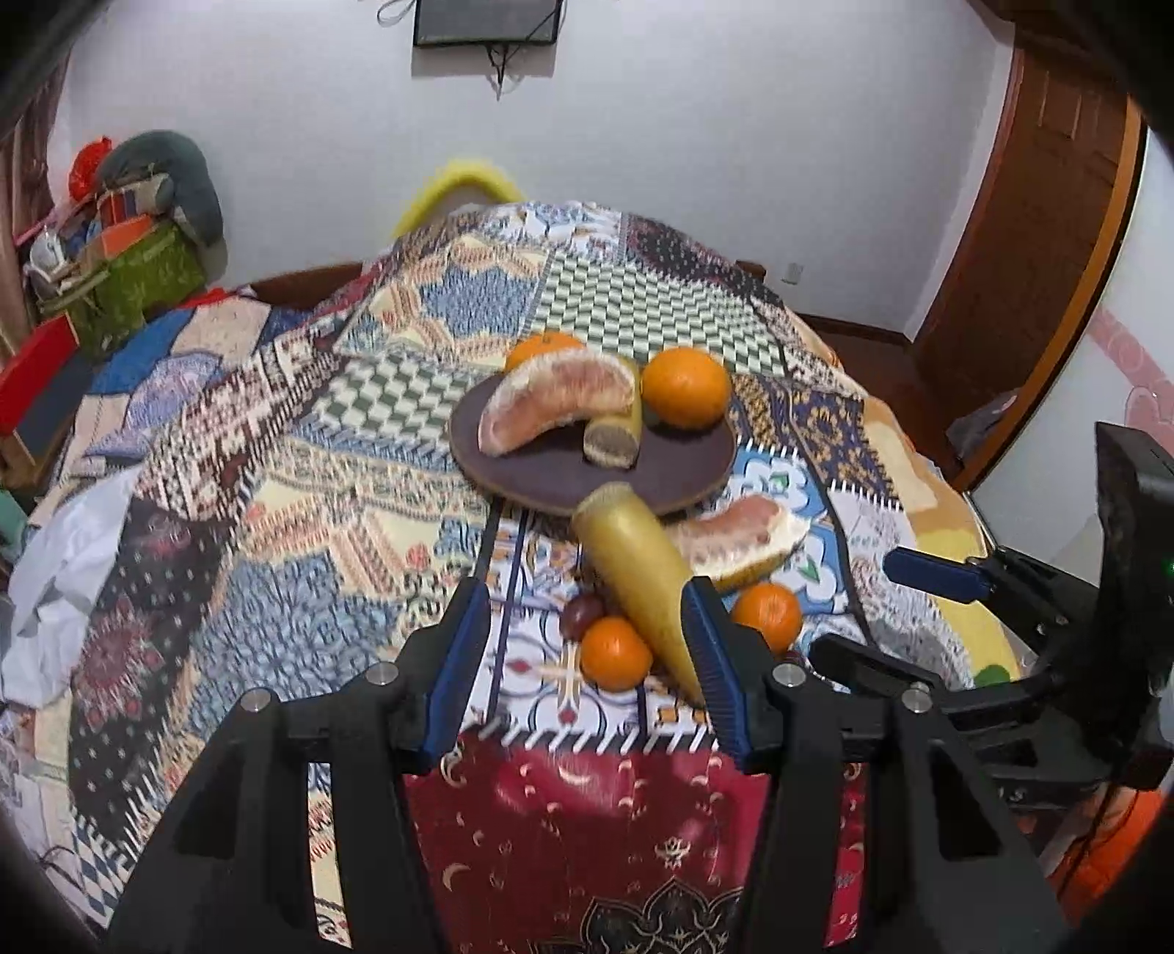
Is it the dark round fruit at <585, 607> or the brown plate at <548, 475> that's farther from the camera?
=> The brown plate
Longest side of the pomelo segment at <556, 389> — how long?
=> 9.7 centimeters
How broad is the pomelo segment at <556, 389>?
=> 4.6 centimeters
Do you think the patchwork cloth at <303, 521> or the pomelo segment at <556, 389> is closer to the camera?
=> The patchwork cloth
